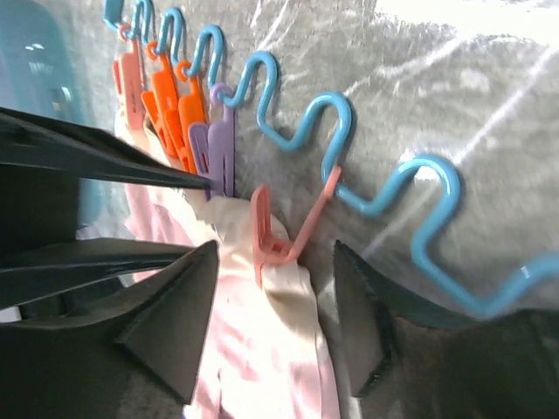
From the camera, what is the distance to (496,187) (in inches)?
3.94

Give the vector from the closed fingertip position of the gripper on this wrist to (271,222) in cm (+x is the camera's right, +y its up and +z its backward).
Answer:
(-0.2, 1.1, -2.6)

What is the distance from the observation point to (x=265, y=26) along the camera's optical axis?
0.159 m

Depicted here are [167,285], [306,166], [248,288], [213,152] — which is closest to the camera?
[167,285]

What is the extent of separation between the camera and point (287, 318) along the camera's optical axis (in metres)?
0.168

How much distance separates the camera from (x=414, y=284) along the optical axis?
0.426ft

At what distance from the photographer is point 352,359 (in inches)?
4.23

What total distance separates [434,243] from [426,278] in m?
0.015

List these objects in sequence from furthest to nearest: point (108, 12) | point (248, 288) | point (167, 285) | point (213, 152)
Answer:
1. point (108, 12)
2. point (248, 288)
3. point (213, 152)
4. point (167, 285)

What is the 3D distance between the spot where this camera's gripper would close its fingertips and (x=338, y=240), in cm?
2.9

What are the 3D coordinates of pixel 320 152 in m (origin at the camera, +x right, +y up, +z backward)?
(0.015, 0.024, -0.151)

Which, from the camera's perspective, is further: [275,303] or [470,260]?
[275,303]

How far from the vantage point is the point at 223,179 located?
20.4cm

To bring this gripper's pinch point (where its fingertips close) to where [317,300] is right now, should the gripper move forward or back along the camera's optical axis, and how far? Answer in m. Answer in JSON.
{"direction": "forward", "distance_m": 0.027}

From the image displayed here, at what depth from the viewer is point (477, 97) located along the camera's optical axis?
0.099 meters

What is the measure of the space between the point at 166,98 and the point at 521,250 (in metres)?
0.220

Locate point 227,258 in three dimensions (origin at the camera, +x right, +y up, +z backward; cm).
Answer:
(-3.5, -3.1, -20.6)

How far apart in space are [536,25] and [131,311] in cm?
11.9

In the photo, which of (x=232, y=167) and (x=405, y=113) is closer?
(x=405, y=113)

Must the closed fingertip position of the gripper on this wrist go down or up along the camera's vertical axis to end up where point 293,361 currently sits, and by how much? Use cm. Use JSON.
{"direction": "down", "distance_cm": 6.1}

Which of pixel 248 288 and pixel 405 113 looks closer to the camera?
pixel 405 113

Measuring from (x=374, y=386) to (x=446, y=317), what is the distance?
2.4cm

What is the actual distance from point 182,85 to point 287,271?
0.488 ft

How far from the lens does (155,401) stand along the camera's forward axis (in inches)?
3.25

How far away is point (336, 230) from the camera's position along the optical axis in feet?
0.507

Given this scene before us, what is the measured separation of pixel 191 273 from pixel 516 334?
3.63 inches

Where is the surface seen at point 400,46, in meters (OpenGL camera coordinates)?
(0.038, 0.053, -0.112)
